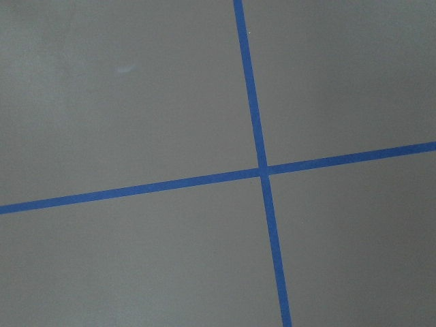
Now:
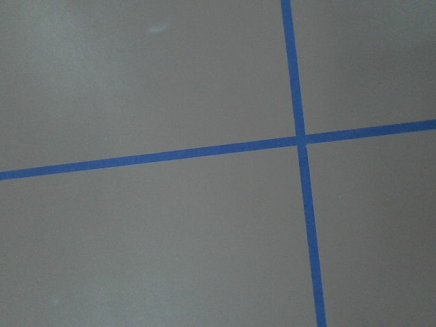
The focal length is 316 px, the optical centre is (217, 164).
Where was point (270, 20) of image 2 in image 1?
[230, 59]
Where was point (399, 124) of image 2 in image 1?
[355, 153]
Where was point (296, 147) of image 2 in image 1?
[259, 178]
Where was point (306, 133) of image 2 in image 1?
[268, 164]
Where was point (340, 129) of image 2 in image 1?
[300, 160]
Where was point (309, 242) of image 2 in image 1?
[276, 269]
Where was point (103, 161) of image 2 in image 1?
[75, 197]
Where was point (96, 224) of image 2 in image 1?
[68, 259]
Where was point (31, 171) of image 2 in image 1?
[4, 209]
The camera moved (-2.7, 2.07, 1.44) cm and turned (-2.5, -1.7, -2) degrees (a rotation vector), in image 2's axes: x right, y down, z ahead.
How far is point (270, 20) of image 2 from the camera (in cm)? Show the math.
Same point in image 1: (230, 59)
Lens distortion: small
Corrected for the turn = (230, 59) rotated by (2.5, 1.7, 2) degrees = (244, 44)
Disparity in x = 244 − 270 = -26 px
Pixels from centre = 244 − 217 = 27 px
Depth = (focal length × move right − pixels from centre × move ahead) / disparity = (316 × (-2.7) − 27 × 1.44) / (-26) = (-853.2 − 38.88) / (-26) = -892.08 / (-26) = 34.3 cm
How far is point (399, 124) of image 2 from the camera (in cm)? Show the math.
Same point in image 1: (355, 153)
Lens distortion: small
Corrected for the turn = (355, 153) rotated by (2.5, 1.7, 2) degrees = (367, 144)
Disparity in x = 367 − 399 = -32 px
Pixels from centre = 367 − 217 = 150 px
Depth = (focal length × move right − pixels from centre × move ahead) / disparity = (316 × (-2.7) − 150 × 1.44) / (-32) = (-853.2 − 216) / (-32) = -1069.2 / (-32) = 33.4 cm
